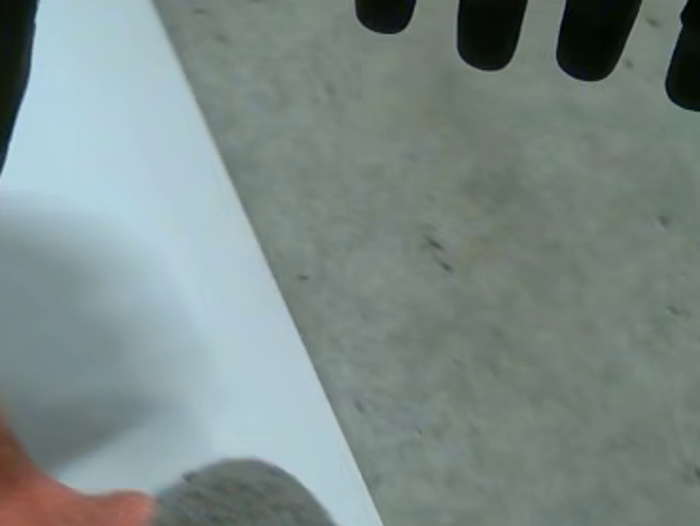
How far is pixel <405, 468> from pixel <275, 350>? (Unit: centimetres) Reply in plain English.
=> Just about 13.1 centimeters.
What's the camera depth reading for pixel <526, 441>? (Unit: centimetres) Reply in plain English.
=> About 50.4 centimeters from the camera.
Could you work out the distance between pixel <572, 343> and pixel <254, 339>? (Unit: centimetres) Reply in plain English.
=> Best guess: 21.0 centimeters.
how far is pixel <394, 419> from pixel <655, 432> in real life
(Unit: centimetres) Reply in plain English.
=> The distance is about 17.6 centimeters.
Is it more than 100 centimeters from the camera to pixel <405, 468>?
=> No.
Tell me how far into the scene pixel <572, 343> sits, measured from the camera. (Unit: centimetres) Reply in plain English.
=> Around 49.3 centimeters.
